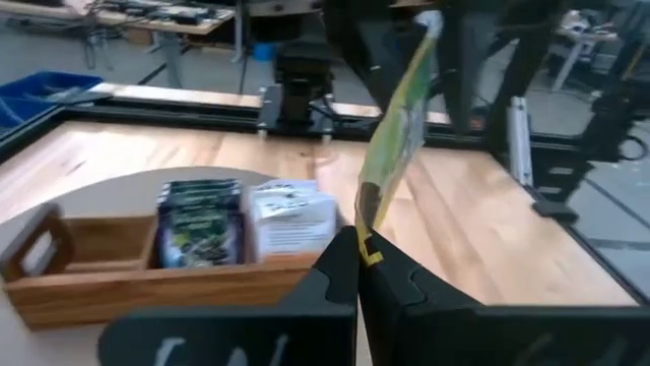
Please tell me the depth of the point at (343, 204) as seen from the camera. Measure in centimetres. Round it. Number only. 42
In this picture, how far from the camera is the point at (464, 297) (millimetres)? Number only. 62
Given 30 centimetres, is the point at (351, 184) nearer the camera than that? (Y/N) N
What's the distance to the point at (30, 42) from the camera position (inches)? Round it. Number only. 117
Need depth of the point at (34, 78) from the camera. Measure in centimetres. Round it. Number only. 219
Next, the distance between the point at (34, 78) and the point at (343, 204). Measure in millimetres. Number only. 2771
